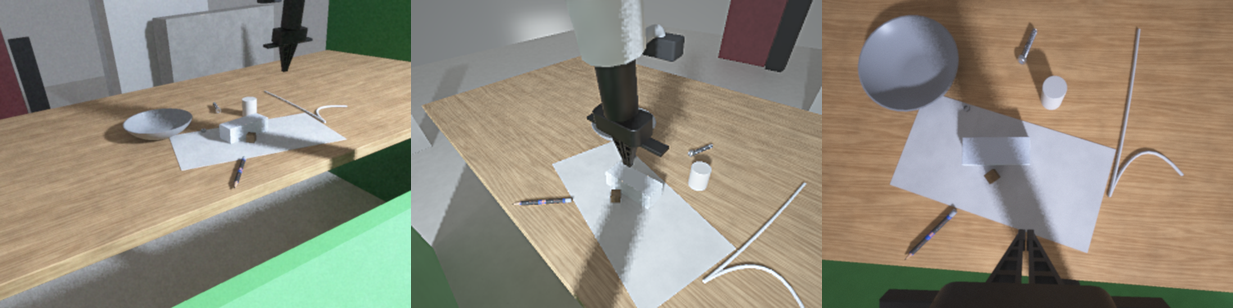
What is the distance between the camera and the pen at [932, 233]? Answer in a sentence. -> The range from the camera to the pen at [932, 233] is 29.4 cm.
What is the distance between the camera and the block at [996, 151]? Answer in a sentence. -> The range from the camera to the block at [996, 151] is 27.4 cm.
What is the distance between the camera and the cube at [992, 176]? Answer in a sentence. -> The range from the camera to the cube at [992, 176] is 28.9 cm.
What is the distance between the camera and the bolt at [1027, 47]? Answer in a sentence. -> The range from the camera to the bolt at [1027, 47] is 31.8 cm.
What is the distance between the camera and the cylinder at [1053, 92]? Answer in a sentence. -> The range from the camera to the cylinder at [1053, 92] is 27.1 cm.
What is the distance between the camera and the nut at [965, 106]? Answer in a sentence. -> The range from the camera to the nut at [965, 106] is 32.0 cm.
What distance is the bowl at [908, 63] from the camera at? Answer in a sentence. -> The camera sees the bowl at [908, 63] at a depth of 33.1 cm.
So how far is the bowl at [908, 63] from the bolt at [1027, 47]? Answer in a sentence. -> In the real scene, the bowl at [908, 63] and the bolt at [1027, 47] are separated by 25.4 cm, point to point.
